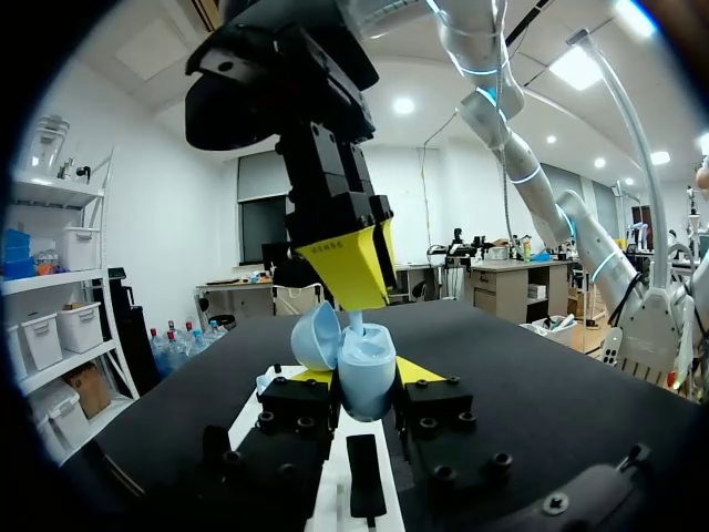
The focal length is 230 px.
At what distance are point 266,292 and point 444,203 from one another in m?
2.47

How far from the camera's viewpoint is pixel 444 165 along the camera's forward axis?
109.12 inches

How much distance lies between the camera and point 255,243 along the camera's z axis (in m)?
2.88

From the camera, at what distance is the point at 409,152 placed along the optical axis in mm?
2764

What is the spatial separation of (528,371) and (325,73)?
14.35 inches

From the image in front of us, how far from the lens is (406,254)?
2.76 metres

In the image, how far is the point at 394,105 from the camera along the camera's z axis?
77.26 inches

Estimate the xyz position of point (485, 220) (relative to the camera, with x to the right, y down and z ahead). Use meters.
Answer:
(1.540, -0.651, 2.664)

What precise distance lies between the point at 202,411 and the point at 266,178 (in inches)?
124.73

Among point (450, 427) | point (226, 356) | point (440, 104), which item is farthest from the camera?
point (440, 104)

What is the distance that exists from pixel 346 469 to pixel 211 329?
188.5cm

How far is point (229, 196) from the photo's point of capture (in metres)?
2.74

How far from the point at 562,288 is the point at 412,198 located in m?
2.00

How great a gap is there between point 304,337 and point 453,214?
293.2 centimetres

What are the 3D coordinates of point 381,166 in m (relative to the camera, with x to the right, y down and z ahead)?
(0.204, -1.322, 2.761)

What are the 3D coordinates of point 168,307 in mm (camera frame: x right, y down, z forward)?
(-1900, 356, 1639)

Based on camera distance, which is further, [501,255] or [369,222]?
[501,255]

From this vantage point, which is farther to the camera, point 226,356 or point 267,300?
point 267,300

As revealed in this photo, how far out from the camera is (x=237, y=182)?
9.061 ft

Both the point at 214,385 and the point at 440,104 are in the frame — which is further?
the point at 440,104

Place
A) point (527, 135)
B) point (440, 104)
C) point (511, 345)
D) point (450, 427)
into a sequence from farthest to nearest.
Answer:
point (527, 135)
point (440, 104)
point (511, 345)
point (450, 427)

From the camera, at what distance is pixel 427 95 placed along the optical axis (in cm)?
175.1

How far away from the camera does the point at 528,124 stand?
1843 mm
